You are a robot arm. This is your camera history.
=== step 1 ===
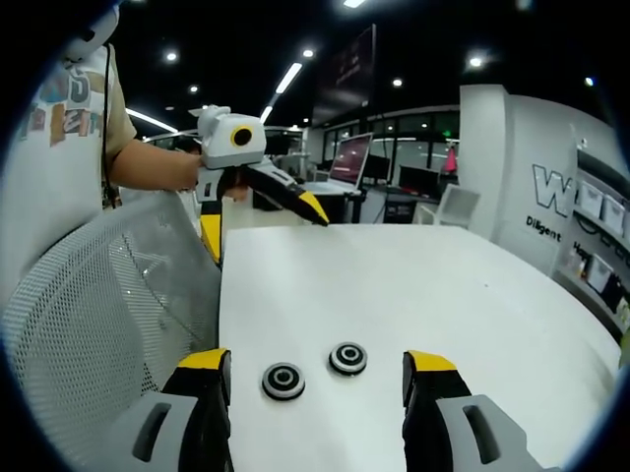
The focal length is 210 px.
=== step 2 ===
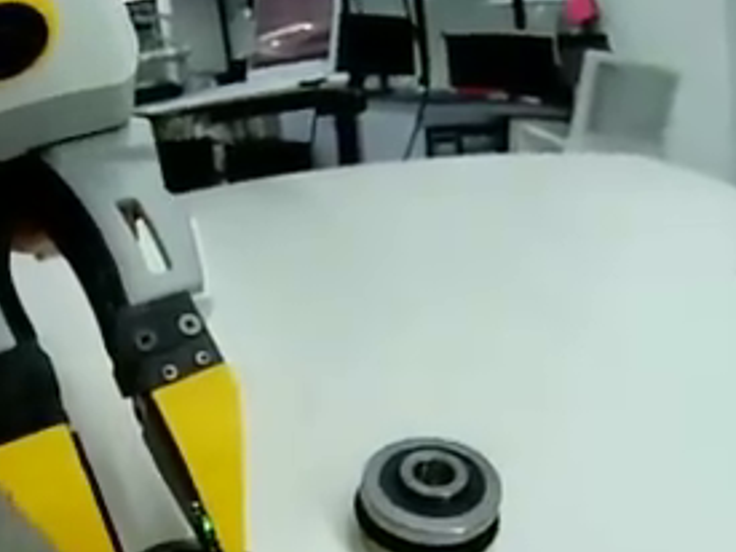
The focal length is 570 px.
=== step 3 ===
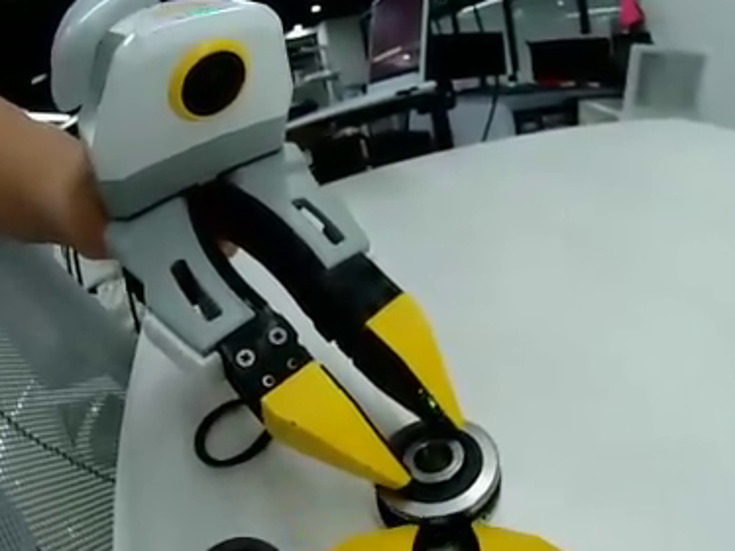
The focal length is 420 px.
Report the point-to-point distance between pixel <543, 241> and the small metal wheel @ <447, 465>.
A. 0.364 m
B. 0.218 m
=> B
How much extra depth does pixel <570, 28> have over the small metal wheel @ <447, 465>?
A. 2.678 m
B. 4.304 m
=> A
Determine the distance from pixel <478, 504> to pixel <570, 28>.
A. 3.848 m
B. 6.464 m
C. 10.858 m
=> A
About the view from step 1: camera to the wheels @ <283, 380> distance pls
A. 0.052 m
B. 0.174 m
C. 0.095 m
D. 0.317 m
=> B
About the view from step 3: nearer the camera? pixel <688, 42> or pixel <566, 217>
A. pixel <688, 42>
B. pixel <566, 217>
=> B
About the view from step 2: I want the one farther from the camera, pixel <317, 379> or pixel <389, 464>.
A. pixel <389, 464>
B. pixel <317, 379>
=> B
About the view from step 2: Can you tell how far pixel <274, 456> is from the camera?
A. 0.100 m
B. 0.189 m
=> B
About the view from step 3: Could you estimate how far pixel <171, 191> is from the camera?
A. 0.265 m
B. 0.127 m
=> B
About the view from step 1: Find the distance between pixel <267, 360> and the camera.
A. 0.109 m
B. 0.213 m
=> B
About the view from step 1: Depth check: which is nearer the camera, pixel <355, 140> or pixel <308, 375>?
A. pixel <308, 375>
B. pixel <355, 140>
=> A
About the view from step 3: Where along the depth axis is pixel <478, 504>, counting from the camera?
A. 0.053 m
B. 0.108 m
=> B
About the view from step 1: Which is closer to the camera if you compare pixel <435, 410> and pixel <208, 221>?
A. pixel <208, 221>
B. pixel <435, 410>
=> B
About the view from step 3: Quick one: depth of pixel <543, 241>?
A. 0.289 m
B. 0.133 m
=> A
